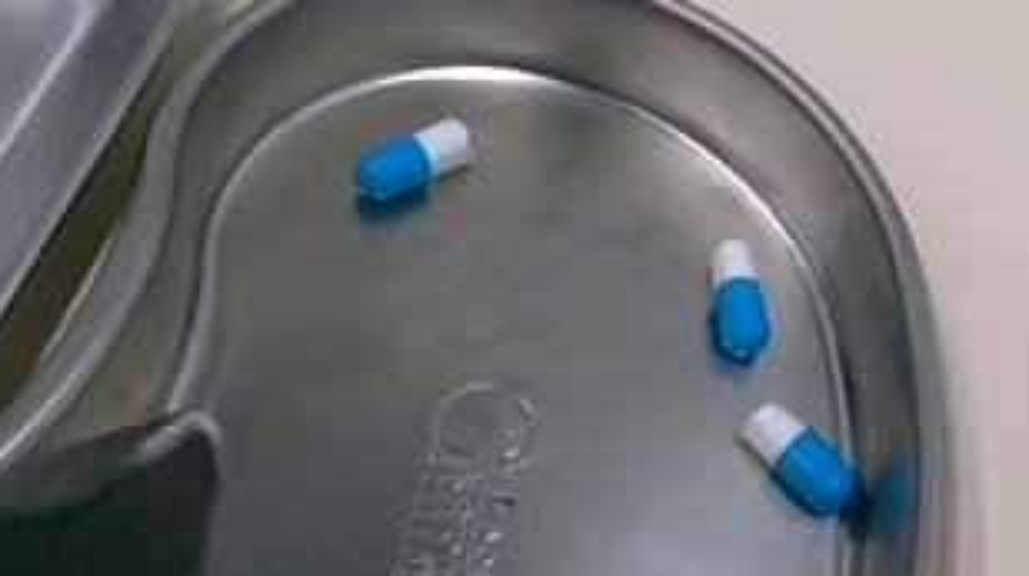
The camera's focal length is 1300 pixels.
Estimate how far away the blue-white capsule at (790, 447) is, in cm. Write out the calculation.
Actual span ≈ 1.9 cm
Opposite edges: (755, 412), (847, 504)
Apparent span = √((847 - 755)² + (504 - 412)²) = 130 px
Depth = focal length · actual span / apparent span = 1300 · 1.9 / 130 = 19.0 cm
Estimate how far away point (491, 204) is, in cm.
21.5
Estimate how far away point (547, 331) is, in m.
0.206
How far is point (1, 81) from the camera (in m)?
0.217
